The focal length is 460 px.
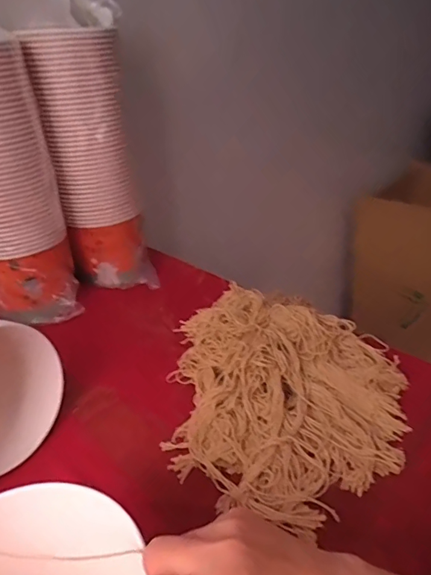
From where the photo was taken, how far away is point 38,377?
0.537m

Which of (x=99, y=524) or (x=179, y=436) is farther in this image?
(x=179, y=436)

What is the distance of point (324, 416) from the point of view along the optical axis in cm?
52.3

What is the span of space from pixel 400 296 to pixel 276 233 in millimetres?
494

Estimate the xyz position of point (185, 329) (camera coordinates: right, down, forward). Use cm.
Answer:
(-4.4, 6.1, 66.8)

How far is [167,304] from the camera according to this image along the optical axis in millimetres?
818

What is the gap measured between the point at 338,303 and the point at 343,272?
165 millimetres

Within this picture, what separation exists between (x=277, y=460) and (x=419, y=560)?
151 millimetres

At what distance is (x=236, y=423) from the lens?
51.5cm

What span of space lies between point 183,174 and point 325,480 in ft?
4.450

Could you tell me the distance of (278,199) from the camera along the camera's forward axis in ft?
5.136

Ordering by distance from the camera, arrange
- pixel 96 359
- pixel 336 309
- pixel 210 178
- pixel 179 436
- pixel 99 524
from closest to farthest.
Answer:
pixel 99 524 → pixel 179 436 → pixel 96 359 → pixel 210 178 → pixel 336 309

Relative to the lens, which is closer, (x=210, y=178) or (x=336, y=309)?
(x=210, y=178)

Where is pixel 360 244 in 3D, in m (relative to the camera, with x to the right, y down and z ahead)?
(0.480, -0.142, 1.524)

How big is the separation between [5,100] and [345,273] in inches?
51.73

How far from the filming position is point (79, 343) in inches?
28.24

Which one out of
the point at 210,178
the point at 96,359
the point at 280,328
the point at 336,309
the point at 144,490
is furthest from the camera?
the point at 336,309

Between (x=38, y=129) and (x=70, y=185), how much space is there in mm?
106

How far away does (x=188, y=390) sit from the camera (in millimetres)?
606

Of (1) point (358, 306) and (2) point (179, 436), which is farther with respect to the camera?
(1) point (358, 306)

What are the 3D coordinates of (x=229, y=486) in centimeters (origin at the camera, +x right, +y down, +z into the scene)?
(1.4, 20.5, 47.2)

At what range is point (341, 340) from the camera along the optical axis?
2.022 ft

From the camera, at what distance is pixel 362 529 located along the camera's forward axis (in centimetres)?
43.1
